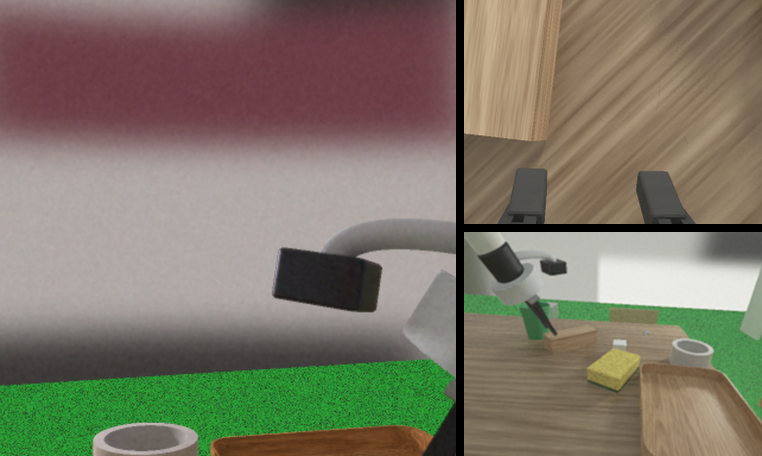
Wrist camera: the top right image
Now find how far pixel (665, 155) is from pixel (465, 48). Use cm. Answer: That's roughly 11.4 centimetres.
Is distance camera to pixel (737, 23) smaller than 30 centimetres? (yes/no) Answer: yes
between pixel (619, 102) and pixel (465, 48) which is further from camera Answer: I'd go with pixel (619, 102).
Camera-to-pixel (566, 45) range (cm)? Answer: Looks like 20.2 centimetres.
Depth of pixel (665, 155) from the viewer (cm)? Answer: Roughly 19.9 centimetres.
Pixel (619, 102) and pixel (737, 23): distance (cm)? Answer: Straight line: 7.5 centimetres.
